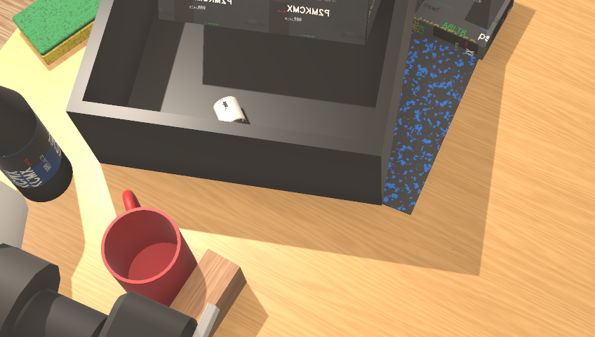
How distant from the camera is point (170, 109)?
3.395ft

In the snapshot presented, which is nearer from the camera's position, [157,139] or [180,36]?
[157,139]

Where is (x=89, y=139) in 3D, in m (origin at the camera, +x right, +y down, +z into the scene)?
(-0.207, -0.029, 0.964)

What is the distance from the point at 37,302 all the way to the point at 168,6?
1.505ft

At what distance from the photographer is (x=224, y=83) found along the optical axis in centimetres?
104.3

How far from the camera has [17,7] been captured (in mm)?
2105

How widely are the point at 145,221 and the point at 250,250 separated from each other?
0.114 metres

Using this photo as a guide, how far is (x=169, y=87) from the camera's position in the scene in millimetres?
1046

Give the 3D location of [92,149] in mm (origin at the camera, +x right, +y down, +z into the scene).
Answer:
(-210, -20, 987)

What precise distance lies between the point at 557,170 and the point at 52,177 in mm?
509

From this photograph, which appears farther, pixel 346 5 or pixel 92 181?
pixel 92 181

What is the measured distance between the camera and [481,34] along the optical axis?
101.0cm

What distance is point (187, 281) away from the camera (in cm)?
90.6

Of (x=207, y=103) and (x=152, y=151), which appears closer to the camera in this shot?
(x=152, y=151)

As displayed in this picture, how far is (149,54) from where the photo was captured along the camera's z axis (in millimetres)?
1065

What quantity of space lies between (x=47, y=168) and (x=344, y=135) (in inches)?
11.91

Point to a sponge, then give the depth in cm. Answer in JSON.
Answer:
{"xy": [57, 25], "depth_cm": 106.2}

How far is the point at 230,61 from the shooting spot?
1053mm
